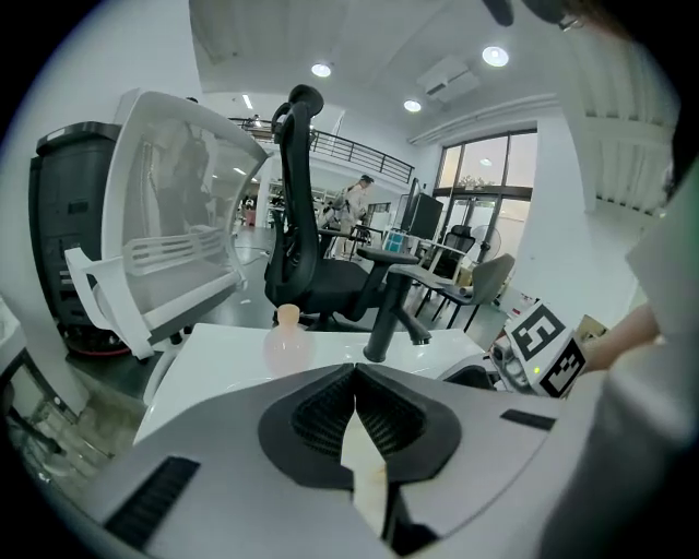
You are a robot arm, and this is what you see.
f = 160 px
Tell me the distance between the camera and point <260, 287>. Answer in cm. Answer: 142 centimeters.
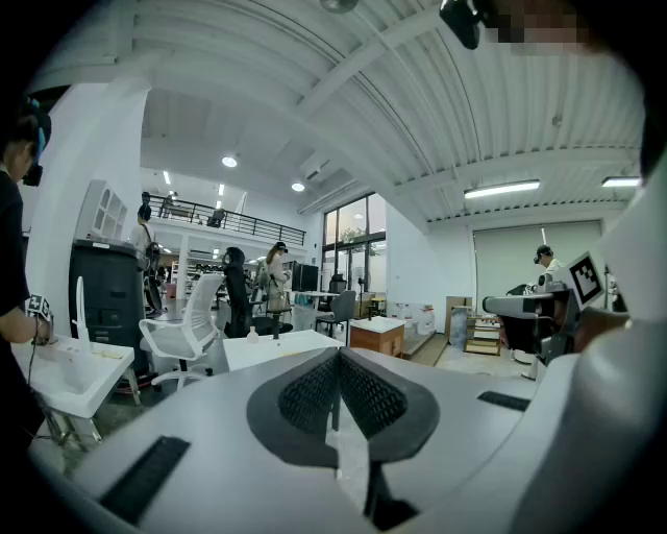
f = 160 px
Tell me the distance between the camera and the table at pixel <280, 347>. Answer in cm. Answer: 89 centimeters.
